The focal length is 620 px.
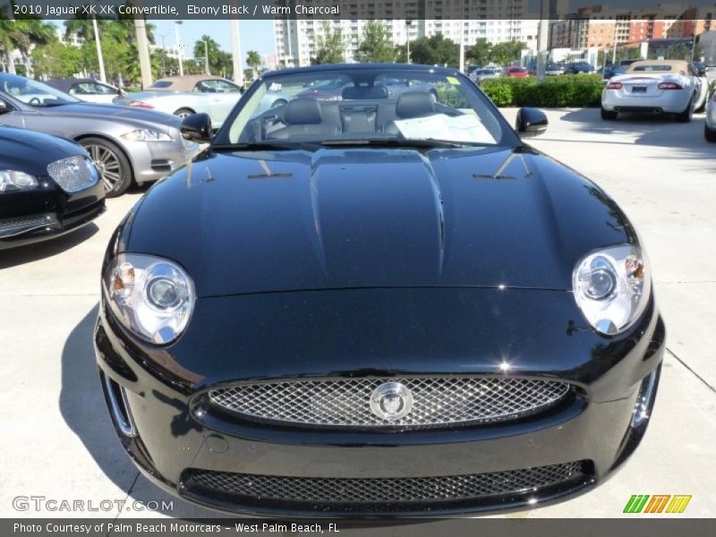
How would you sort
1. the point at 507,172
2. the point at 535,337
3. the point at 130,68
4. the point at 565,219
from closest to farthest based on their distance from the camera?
the point at 535,337 → the point at 565,219 → the point at 507,172 → the point at 130,68

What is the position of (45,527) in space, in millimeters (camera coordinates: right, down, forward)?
(-980, 812, 1941)

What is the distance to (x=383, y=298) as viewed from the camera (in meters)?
1.66

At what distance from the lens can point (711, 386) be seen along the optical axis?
2691mm

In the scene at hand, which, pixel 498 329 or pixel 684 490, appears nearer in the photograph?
pixel 498 329

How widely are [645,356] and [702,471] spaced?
73cm

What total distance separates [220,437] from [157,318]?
0.38 meters

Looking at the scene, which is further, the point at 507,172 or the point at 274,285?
the point at 507,172

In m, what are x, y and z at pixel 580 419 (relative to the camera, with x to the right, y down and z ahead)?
(0.57, 0.38, 1.58)

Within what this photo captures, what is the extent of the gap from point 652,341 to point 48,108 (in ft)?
22.0

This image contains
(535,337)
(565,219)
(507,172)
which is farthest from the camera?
(507,172)

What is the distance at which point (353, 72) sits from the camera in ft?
11.6

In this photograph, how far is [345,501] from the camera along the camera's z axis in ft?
5.28

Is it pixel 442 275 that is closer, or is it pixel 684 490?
pixel 442 275

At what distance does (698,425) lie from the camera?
2402mm

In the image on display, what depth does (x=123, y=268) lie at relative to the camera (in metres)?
1.84

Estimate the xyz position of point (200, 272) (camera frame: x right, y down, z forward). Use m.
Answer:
(-0.45, 0.01, 1.77)

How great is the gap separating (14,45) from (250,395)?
66.5 meters

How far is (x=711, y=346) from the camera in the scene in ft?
10.0

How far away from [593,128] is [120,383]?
1275 cm

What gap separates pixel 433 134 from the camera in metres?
2.99

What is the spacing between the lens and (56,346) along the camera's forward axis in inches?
125

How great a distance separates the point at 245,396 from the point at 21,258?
3908 mm
